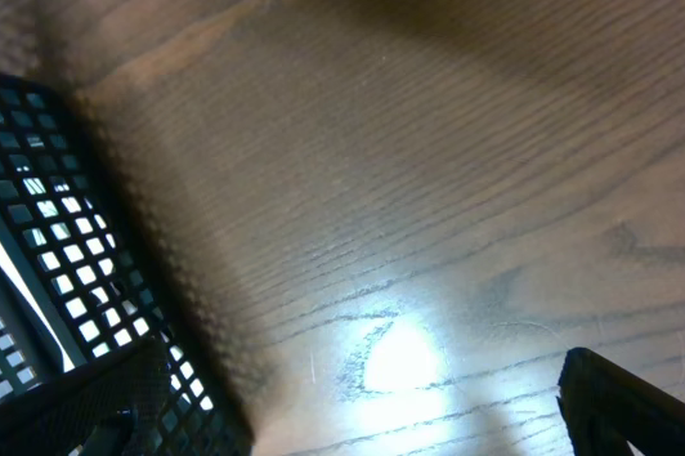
**Question:** Along the approach direction, how far must the gripper still advance to reach the black container at [31, 178]?
[A] 9.2 inches [B] 13.2 inches [C] 6.4 inches [D] 4.5 inches
**Answer:** [D] 4.5 inches

**Question:** Side of the black container at [31, 178] with respect to the end effector: left or right?
[A] right [B] left
**Answer:** [B] left

**Question:** To aim straight at the black container at [31, 178], how far up or down in the gripper's own frame should the gripper travel?
**Answer:** 0.3 inches up

